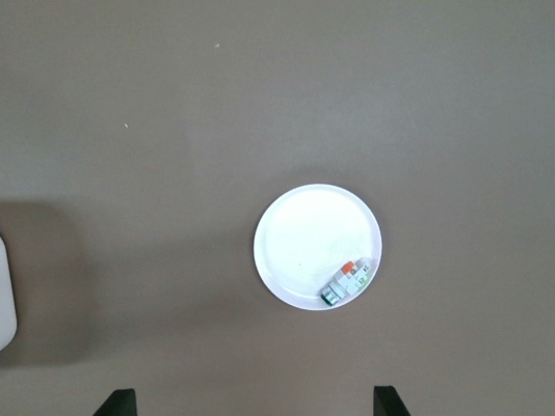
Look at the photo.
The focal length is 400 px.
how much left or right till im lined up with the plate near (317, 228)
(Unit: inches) Around 2.6 in right.
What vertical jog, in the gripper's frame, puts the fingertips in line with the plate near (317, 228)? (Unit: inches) It's 1.5 in up in the gripper's frame.
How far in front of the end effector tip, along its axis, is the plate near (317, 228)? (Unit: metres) About 0.432 m.
